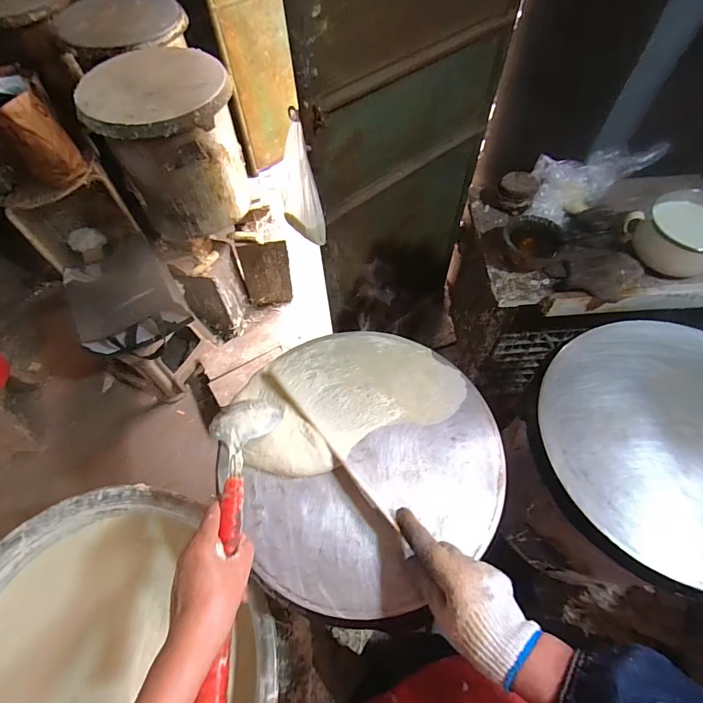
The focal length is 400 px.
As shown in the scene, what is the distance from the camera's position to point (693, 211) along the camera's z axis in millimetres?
706

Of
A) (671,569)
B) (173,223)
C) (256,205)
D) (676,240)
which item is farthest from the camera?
(256,205)

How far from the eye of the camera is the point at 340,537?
503 millimetres

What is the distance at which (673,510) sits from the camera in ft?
1.720

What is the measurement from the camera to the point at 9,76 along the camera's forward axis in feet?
4.534

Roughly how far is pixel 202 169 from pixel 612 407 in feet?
4.042

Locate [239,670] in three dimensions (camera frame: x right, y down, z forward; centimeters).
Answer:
(-18.0, 51.2, 63.6)

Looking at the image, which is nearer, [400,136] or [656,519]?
[656,519]

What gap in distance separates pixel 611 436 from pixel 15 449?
76.70 inches

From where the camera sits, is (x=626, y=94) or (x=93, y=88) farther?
(x=93, y=88)

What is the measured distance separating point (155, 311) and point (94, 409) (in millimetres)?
822

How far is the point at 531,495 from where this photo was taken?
2.330 ft

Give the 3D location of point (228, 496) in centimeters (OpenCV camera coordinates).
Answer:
(-14.8, 17.4, 47.5)

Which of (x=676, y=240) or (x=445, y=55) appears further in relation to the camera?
(x=445, y=55)

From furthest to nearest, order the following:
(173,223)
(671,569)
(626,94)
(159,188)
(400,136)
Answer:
1. (173,223)
2. (159,188)
3. (400,136)
4. (626,94)
5. (671,569)

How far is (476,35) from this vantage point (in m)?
0.936

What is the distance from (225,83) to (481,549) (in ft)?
4.321

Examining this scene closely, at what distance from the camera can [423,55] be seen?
0.889 metres

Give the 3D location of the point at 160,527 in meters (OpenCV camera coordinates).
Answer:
(-0.364, 0.335, 0.755)

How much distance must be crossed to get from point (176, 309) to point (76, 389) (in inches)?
35.00

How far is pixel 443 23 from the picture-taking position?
2.779 ft

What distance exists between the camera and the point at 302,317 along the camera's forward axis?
1.947 m

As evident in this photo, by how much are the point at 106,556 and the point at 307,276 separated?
1.401 m
